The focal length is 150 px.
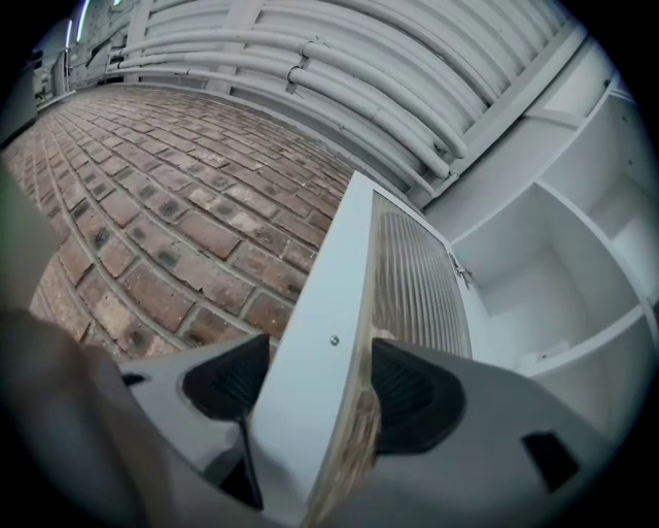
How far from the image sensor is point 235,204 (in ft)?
0.873

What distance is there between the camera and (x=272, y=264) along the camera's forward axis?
24.7cm

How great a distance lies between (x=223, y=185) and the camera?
0.900ft

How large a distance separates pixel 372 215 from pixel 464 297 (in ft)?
0.575

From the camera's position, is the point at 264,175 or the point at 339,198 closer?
the point at 264,175

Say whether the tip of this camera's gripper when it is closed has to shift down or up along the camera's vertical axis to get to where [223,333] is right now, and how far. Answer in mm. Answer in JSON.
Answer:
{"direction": "down", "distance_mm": 35}

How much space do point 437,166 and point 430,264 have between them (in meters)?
0.814

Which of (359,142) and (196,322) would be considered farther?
(359,142)

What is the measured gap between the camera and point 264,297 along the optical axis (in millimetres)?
214

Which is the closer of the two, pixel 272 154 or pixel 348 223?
pixel 348 223

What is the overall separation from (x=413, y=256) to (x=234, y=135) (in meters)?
0.611

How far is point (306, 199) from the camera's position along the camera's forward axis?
375mm

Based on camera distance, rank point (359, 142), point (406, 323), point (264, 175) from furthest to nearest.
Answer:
1. point (359, 142)
2. point (264, 175)
3. point (406, 323)

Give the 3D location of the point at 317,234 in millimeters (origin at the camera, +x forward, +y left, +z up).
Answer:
(331, 12, 61)

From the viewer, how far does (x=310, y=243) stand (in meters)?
0.307

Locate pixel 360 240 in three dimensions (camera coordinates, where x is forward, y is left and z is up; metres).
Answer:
(0.137, -0.034, 0.020)

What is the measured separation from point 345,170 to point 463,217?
0.706 meters

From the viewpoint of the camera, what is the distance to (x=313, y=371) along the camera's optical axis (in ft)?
0.258

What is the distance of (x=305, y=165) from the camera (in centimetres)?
47.1

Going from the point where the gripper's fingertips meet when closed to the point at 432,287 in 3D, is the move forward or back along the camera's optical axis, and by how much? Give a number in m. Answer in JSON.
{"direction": "forward", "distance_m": 0.042}

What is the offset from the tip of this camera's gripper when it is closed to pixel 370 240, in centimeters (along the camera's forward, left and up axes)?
(3.5, -5.1, 7.4)

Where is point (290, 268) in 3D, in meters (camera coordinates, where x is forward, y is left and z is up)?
(0.259, 0.055, -0.010)

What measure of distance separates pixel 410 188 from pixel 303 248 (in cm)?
115.6

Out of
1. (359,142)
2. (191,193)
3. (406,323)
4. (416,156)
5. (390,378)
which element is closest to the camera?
(390,378)

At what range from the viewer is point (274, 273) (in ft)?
0.789

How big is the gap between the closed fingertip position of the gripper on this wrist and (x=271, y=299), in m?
0.131

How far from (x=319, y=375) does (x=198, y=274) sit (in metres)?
0.205
